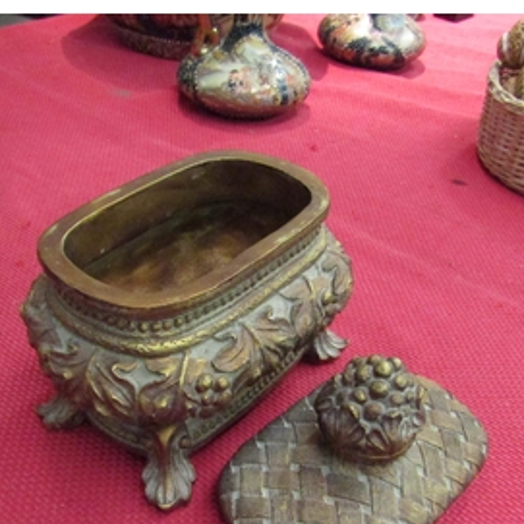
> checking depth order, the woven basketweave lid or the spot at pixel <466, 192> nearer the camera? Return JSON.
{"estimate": "woven basketweave lid"}
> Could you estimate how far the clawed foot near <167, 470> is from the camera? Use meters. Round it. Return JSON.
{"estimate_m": 0.50}
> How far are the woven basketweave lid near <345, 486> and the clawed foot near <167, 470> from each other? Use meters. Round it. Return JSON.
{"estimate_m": 0.09}
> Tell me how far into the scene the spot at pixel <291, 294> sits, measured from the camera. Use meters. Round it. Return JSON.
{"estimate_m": 0.49}
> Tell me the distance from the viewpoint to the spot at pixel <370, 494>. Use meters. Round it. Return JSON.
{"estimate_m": 0.48}
